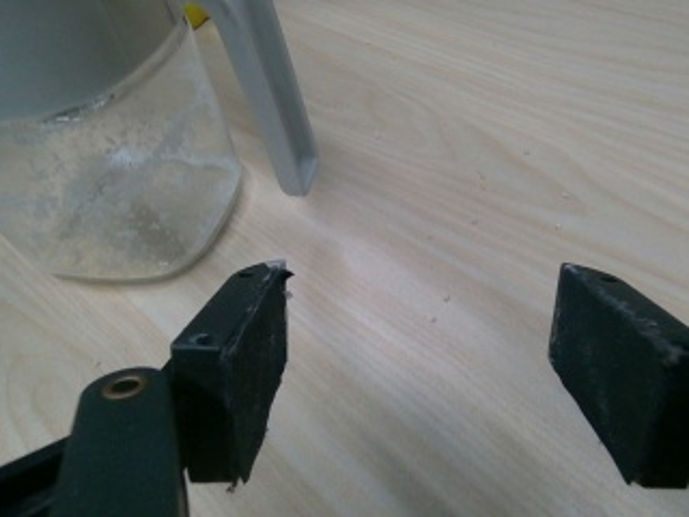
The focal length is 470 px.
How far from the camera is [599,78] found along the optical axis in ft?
0.723

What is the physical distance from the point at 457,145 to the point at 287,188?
0.280 ft

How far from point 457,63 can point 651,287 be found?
0.155 meters

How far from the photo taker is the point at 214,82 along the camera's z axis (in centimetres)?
25.5

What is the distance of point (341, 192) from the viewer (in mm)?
187

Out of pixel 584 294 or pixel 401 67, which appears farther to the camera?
pixel 401 67

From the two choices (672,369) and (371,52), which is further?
(371,52)

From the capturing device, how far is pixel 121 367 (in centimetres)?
14.7

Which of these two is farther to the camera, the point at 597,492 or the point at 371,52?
the point at 371,52

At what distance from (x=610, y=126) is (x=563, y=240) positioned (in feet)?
0.246

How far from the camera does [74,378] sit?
147 millimetres

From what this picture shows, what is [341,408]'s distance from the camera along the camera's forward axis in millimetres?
131

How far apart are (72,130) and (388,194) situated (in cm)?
10.6

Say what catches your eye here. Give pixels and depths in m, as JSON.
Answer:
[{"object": "jar", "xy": [80, 162], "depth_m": 0.130}]

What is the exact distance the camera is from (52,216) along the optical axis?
5.63 inches

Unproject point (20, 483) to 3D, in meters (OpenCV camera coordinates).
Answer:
(-0.040, 0.028, 0.060)

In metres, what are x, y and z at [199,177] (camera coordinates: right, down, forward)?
(-0.048, -0.027, 0.160)

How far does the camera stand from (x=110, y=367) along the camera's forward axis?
0.485ft
